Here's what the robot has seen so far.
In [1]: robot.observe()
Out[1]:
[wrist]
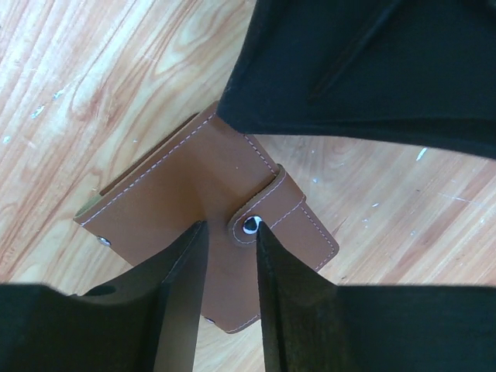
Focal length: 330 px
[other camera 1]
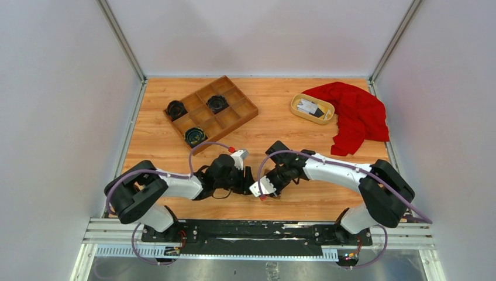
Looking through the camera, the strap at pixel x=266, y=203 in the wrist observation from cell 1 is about 15.2 centimeters away.
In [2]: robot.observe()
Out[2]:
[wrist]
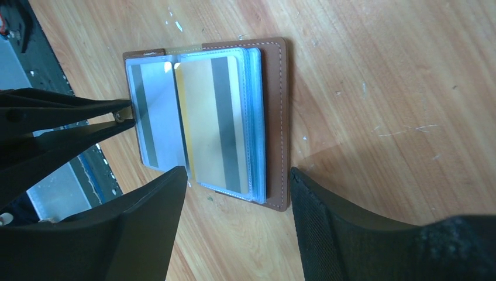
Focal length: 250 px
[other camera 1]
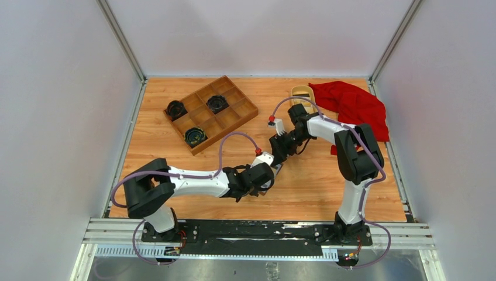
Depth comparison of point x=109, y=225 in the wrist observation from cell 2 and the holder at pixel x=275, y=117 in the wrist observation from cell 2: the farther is the holder at pixel x=275, y=117 in the wrist observation from cell 2.
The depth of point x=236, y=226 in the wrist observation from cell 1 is 15.0 centimeters.
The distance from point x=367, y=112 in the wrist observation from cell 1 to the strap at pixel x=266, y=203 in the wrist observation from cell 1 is 7.5 centimeters.
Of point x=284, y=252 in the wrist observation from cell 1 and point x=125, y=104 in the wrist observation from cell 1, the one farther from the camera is point x=125, y=104 in the wrist observation from cell 1.
